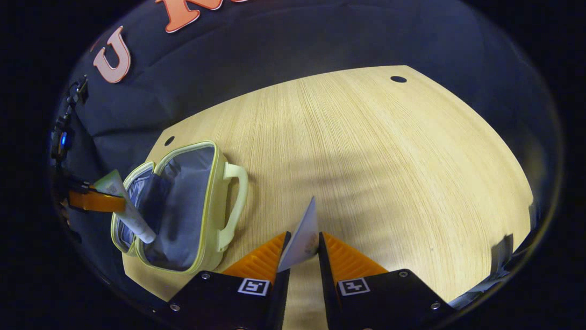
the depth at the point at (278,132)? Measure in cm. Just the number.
40.4
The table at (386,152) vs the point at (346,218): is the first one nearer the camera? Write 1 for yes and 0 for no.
0
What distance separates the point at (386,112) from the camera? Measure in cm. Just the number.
35.5
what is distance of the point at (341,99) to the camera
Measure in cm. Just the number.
42.9
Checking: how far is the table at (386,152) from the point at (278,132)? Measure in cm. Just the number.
24.4
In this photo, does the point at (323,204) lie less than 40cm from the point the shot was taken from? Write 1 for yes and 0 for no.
1
